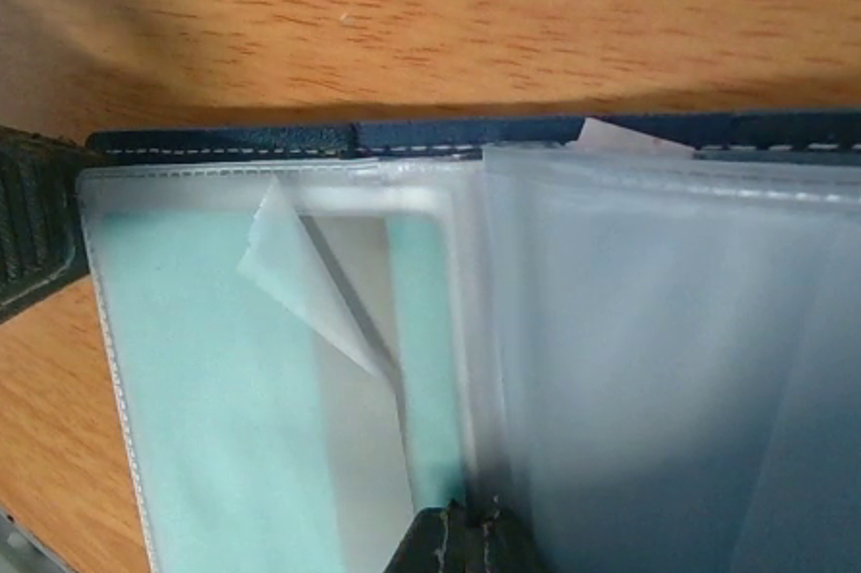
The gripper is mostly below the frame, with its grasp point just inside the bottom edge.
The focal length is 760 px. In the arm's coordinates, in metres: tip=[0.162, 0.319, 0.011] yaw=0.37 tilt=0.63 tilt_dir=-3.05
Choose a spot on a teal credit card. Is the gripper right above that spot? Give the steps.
Teal credit card: pixel (207, 460)
Going straight down, the gripper lands at: (484, 533)
Error right in the image ≈ -0.042 m
Error up in the image ≈ 0.002 m
Image right, in the arm's axes = (cos(yaw), sin(yaw)) = (cos(0.37), sin(0.37)) = (0.932, 0.362)
Image up, in the arm's axes = (-sin(yaw), cos(yaw)) = (-0.362, 0.932)
Move = error right · image right + error up · image up = -0.042 · (0.932, 0.362) + 0.002 · (-0.362, 0.932) = (-0.040, -0.013) m
Target = tip + move = (0.162, 0.319) + (-0.040, -0.013) = (0.122, 0.306) m
Length of the move = √((-0.040)² + (-0.013)²) = 0.042 m
Lined up (within 0.02 m)? 0.042 ≥ 0.02, so no
